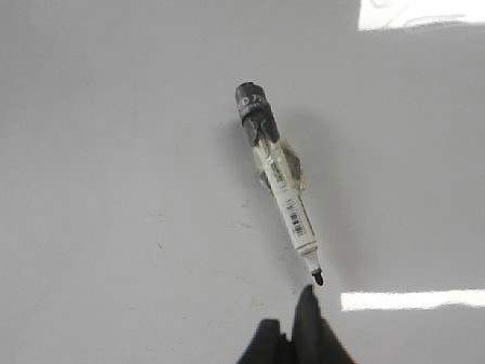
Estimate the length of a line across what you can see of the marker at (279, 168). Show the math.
Actual span ≈ 12.2 cm
Opposite edges: (244, 83), (318, 260)
Span in pixels = √((318 − 244)² + (260 − 83)²) = 192 px
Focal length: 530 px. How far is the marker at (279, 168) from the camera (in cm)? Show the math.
Distance from the camera = focal length × actual span / span in pixels = 530 × 12.2 / 192 = 33.7 cm
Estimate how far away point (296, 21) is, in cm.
37.6
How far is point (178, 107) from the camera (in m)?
0.368
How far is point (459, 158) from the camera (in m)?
0.354
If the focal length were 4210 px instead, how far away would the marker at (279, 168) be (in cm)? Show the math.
Distance from the camera = focal length × actual span / span in pixels = 4210 × 12.2 / 192 = 267.5 cm
